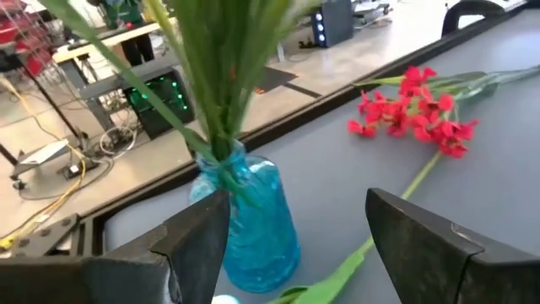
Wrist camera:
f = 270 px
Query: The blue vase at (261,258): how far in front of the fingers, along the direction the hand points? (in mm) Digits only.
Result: 55
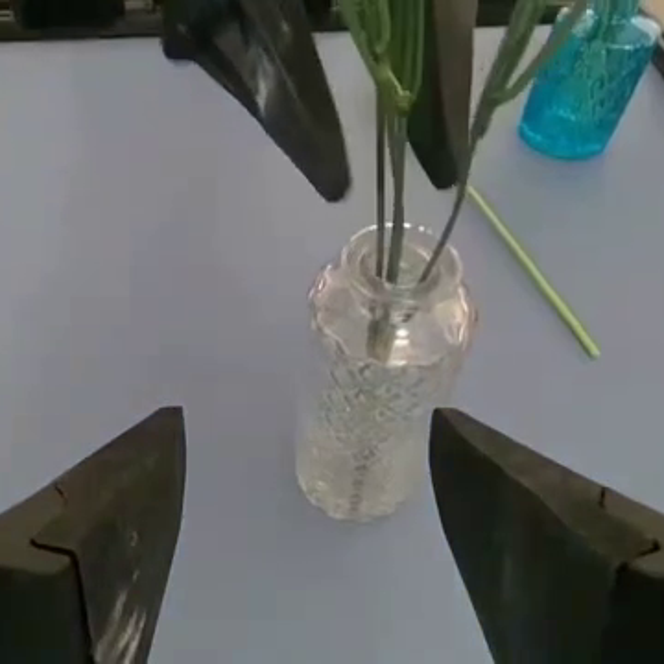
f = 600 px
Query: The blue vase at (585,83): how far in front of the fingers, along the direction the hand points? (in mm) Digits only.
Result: 326
